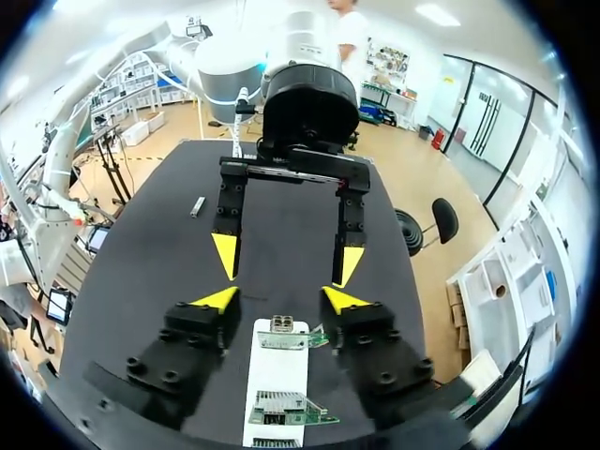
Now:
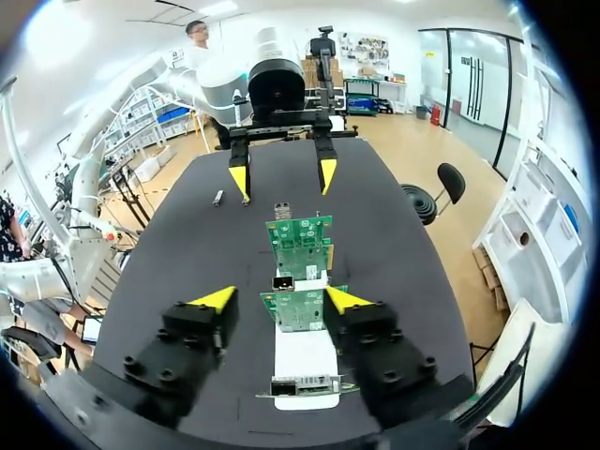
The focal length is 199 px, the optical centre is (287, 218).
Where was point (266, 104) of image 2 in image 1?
[286, 136]
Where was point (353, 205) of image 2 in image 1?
hidden
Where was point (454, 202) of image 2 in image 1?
[442, 241]
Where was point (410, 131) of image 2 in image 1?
[408, 148]
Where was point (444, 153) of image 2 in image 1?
[438, 179]
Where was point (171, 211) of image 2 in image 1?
[144, 207]
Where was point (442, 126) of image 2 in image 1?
[442, 151]
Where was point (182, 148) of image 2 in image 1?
[175, 117]
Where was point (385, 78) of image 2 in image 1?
[397, 90]
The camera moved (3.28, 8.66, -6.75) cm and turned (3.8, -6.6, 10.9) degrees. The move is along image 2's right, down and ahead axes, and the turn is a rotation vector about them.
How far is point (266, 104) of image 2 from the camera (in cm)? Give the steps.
Match in image 1: (286, 136)
Lens distortion: too large to triangulate
Estimated depth: about 21.9 cm
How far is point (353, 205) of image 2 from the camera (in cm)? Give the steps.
Match in image 1: hidden, so can't triangulate
Estimated depth: about 40.9 cm
